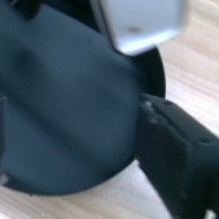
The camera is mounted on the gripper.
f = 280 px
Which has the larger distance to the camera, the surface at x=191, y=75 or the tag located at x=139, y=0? surface at x=191, y=75
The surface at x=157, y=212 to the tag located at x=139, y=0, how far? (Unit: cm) 13.5
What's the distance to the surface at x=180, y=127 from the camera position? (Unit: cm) 8.3
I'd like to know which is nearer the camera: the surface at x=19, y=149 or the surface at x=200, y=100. surface at x=19, y=149
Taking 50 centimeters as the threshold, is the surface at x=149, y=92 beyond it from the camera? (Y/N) N
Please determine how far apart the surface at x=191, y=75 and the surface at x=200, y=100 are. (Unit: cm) 2.1
